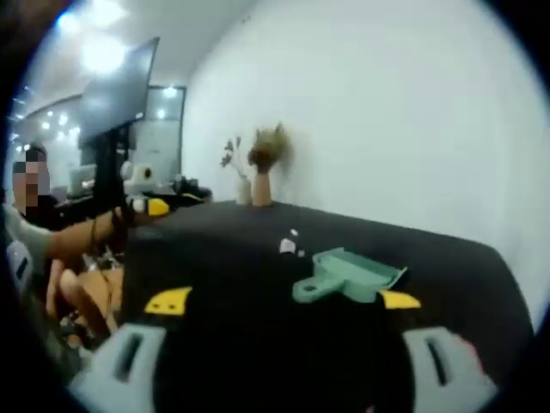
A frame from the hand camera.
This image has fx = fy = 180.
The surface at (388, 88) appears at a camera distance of 17in.
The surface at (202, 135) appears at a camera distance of 61in.
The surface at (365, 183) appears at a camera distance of 22in.
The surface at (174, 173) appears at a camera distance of 87in.
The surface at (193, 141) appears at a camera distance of 69in.
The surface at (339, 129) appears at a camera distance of 24in.
